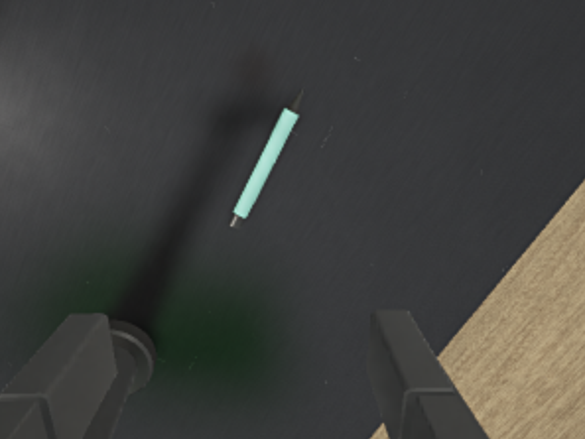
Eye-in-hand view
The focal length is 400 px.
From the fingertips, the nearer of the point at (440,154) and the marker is the marker.
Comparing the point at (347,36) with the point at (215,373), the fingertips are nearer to the point at (347,36).
